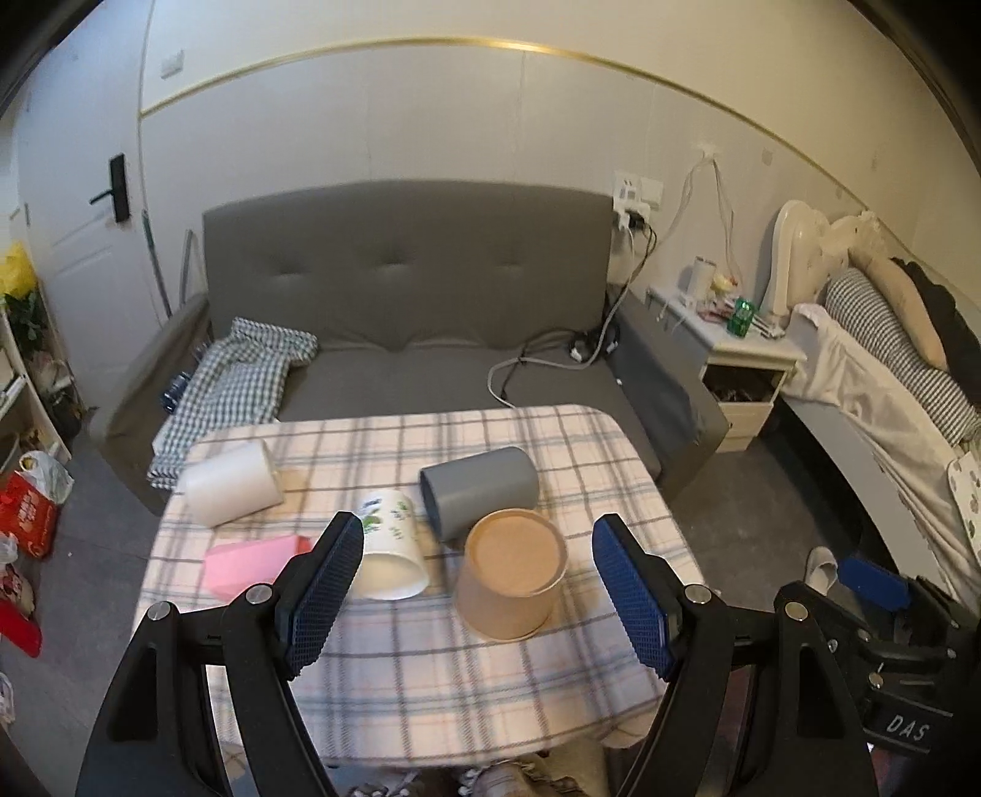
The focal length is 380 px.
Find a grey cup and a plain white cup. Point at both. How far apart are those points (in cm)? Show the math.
Grey cup: pixel (480, 488), depth ~ 32.9 cm
Plain white cup: pixel (229, 485), depth ~ 30.9 cm
Offset across the image ~ 24.6 cm
Depth offset = 32.9 - 30.9 = 2.0 cm
Total distance = sqrt(offset across the image**2 + depth offset**2) = sqrt(24.6**2 + 2.0**2) = 24.7 cm
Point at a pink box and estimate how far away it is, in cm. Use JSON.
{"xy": [251, 561], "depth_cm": 25.4}
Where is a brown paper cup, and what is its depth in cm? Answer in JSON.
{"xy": [512, 574], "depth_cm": 24.6}
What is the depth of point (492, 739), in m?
0.21
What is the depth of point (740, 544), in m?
0.90
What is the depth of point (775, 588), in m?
0.77
